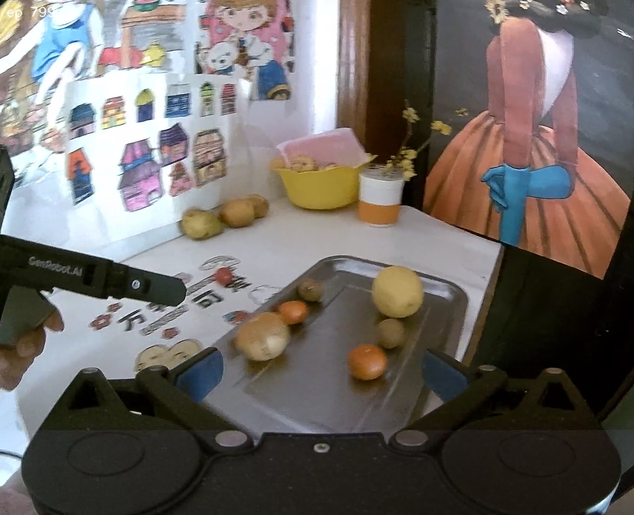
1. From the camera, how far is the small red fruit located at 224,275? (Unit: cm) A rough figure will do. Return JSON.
{"estimate_cm": 38}
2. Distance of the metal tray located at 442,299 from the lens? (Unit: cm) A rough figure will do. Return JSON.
{"estimate_cm": 35}
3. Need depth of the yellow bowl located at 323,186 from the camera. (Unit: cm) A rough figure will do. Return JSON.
{"estimate_cm": 57}
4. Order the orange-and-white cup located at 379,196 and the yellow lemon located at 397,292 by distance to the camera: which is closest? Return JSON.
{"estimate": "yellow lemon"}
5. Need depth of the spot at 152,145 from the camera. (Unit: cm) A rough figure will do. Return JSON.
{"estimate_cm": 41}
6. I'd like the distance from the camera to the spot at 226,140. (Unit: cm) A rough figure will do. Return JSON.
{"estimate_cm": 54}
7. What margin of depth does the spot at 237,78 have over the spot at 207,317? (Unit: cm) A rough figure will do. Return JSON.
{"estimate_cm": 17}
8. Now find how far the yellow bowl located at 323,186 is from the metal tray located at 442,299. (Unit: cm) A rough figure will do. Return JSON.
{"estimate_cm": 32}
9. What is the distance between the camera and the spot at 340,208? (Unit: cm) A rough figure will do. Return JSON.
{"estimate_cm": 65}
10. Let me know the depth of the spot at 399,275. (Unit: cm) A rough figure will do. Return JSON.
{"estimate_cm": 31}
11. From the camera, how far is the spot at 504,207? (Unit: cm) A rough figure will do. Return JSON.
{"estimate_cm": 70}
